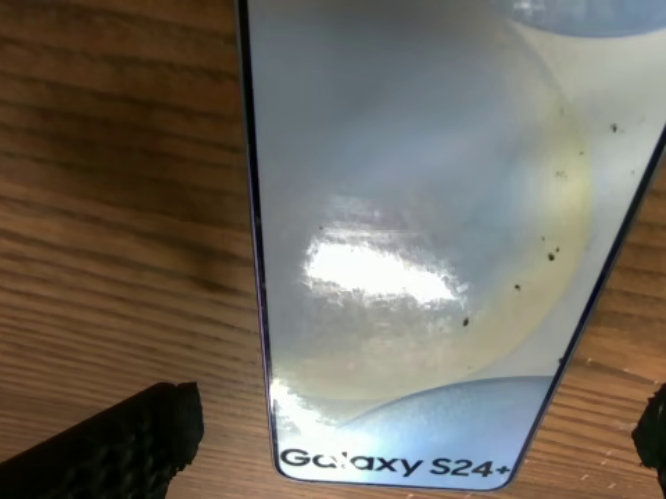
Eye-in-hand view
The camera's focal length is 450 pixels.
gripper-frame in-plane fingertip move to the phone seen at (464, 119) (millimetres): 12 to the right, 58 up
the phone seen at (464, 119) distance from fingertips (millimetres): 60
